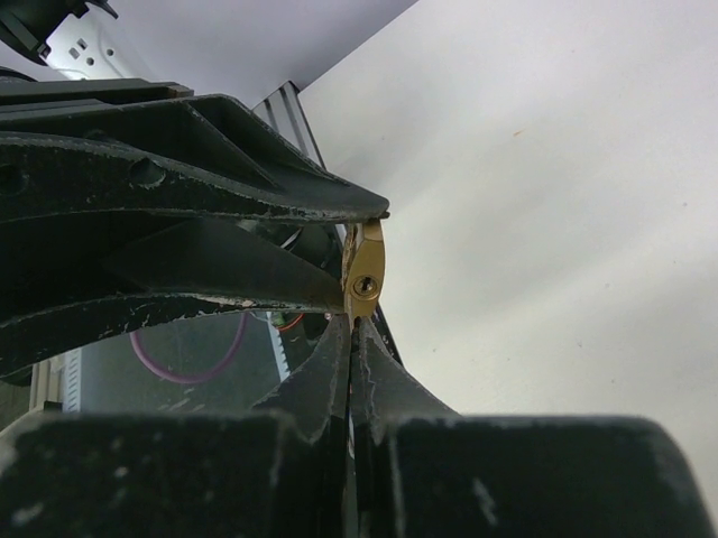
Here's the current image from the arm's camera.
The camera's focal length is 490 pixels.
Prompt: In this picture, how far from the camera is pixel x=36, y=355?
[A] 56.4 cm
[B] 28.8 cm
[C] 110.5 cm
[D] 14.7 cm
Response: D

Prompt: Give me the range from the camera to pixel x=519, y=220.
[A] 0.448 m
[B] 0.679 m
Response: A

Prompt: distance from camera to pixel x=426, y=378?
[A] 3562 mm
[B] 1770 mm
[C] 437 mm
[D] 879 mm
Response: C

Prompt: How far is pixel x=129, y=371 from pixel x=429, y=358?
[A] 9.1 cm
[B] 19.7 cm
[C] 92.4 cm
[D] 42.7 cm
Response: D

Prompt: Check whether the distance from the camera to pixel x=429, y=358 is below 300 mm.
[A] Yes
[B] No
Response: B

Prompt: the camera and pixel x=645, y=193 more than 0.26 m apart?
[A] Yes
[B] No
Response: A

